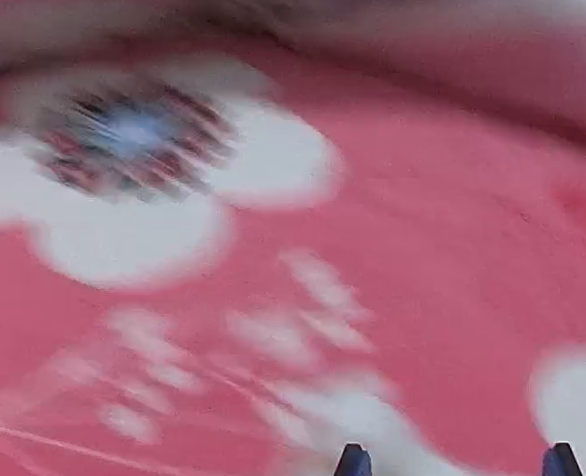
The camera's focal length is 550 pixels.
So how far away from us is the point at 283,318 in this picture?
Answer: 255 millimeters
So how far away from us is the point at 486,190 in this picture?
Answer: 360 millimeters
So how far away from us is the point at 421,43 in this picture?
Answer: 394 millimeters
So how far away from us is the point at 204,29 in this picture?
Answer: 434 millimeters
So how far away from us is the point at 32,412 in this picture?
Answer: 200 millimeters
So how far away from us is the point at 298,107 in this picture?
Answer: 395 millimeters
